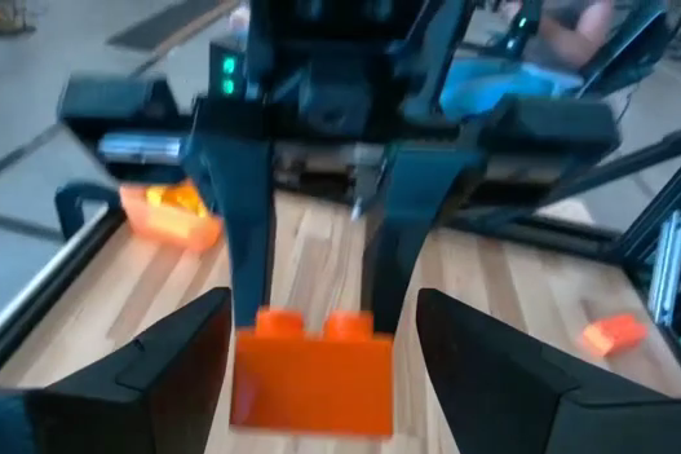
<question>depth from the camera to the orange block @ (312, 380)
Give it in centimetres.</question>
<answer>8.9 centimetres</answer>
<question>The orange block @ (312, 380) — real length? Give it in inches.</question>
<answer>1.3 inches</answer>
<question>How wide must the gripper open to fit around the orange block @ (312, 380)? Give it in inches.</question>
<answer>0.8 inches</answer>
